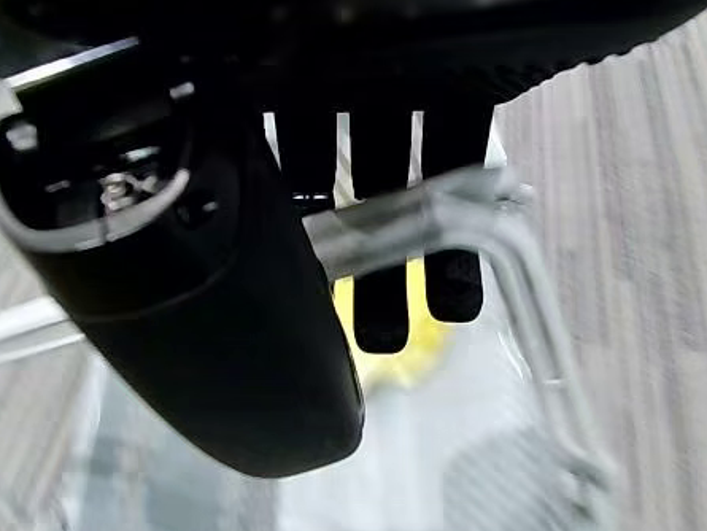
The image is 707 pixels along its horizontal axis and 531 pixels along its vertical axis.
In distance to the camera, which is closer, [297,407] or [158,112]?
[158,112]

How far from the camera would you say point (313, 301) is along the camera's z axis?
7.5 cm

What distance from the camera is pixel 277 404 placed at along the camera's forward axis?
8.0 cm

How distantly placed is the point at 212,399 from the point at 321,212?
0.05m

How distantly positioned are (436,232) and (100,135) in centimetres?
7.1

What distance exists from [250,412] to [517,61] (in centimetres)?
6.5

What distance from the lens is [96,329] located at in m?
0.06

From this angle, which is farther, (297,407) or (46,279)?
(297,407)

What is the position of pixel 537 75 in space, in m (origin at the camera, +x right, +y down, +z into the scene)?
(0.024, -0.025, 0.064)

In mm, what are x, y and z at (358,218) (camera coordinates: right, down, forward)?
(1, -11, 106)

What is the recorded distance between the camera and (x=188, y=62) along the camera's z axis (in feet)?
0.17

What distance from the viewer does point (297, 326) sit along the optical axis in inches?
2.85

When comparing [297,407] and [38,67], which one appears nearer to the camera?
[38,67]

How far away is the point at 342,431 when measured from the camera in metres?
0.09

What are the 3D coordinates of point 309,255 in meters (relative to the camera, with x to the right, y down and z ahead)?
(-0.007, -0.002, 0.073)

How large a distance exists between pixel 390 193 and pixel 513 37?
5.6 cm

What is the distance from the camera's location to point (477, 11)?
5.3 cm

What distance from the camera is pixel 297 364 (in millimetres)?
76

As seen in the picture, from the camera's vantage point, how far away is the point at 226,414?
0.257ft

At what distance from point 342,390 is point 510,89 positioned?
5.8cm

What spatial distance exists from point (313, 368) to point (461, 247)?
0.172ft
